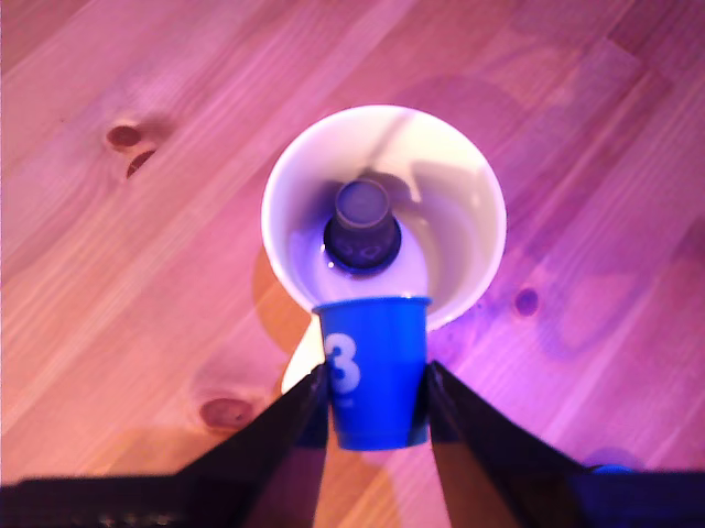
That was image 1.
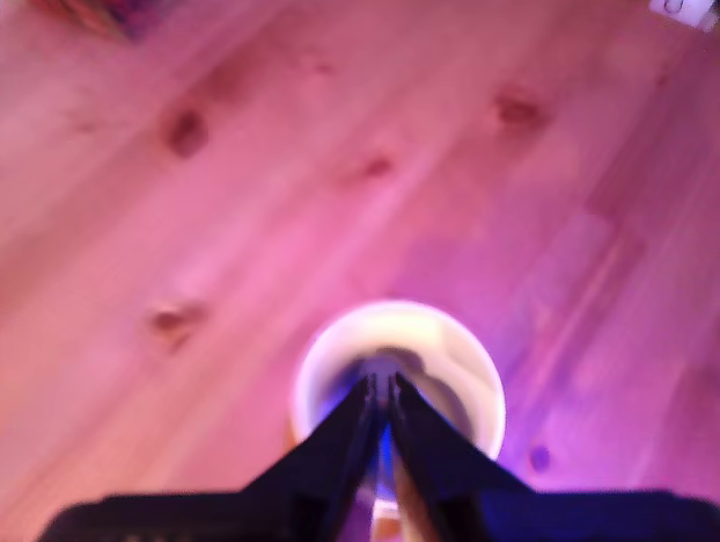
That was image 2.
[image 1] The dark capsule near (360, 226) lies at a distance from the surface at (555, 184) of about 4.5 inches.
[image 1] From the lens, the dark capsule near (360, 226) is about 7.6 inches away.
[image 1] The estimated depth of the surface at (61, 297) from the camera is 9.1 inches.
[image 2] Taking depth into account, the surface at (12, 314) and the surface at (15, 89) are 6.9 inches apart.
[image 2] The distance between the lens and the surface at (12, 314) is 12.0 inches.
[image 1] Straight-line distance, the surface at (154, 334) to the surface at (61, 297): 1.9 inches.
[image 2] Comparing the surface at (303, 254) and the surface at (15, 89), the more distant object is the surface at (15, 89).
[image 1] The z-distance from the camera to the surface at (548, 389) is 8.9 inches.
